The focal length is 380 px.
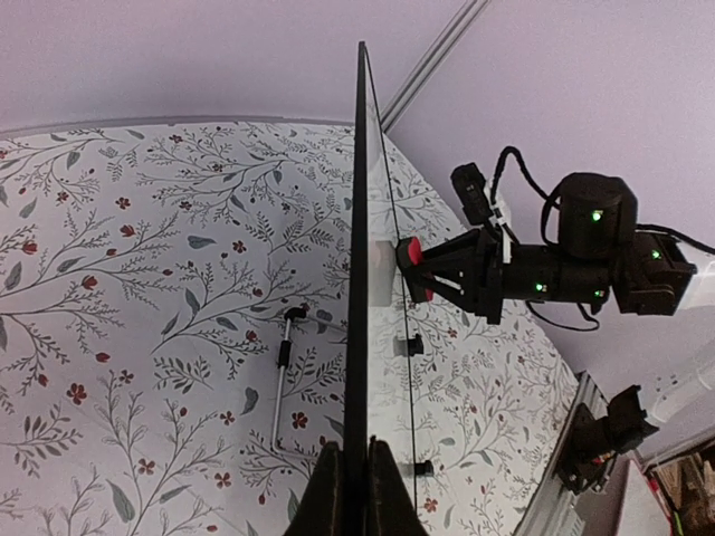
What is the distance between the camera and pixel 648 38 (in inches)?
18.42

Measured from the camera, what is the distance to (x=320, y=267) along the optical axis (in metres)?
0.463

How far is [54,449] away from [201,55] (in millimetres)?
491

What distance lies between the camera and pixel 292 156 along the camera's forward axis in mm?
576

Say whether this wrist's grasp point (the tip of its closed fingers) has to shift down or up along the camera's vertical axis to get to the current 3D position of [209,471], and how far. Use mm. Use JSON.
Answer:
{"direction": "down", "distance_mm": 114}

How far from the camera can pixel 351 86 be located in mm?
706

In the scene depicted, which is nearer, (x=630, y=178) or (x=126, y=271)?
(x=126, y=271)

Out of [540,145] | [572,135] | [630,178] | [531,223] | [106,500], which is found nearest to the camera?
[106,500]

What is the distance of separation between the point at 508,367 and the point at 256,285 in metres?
0.403

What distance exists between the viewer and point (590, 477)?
456 millimetres

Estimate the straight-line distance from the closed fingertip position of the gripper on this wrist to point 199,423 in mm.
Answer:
237

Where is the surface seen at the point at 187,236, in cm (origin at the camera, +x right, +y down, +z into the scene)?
(-17.9, -2.9, 38.2)

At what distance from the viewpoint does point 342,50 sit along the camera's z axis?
60.0cm

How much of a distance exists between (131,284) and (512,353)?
0.551 metres

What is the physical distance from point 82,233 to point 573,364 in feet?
2.915

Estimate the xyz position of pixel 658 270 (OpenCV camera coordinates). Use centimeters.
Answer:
(26.8, 0.7, 26.2)

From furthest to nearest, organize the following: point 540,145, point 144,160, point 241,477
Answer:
point 540,145
point 144,160
point 241,477

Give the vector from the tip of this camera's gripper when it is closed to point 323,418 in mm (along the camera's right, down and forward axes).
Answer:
(-30, 96, 248)

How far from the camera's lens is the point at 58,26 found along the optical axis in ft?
0.895

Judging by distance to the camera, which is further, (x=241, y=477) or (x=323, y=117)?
(x=323, y=117)

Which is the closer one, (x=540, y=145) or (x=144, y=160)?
(x=144, y=160)

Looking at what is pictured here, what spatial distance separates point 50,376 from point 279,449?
20.3 centimetres

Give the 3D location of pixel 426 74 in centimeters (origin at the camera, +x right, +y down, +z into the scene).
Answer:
(16.2, -42.4, 77.5)

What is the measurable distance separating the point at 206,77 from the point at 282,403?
0.452m

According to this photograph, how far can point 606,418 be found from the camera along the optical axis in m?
0.491

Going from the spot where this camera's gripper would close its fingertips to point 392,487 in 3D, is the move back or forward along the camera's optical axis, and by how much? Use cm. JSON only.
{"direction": "back", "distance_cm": 2.5}

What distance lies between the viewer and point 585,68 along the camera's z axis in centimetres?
56.6
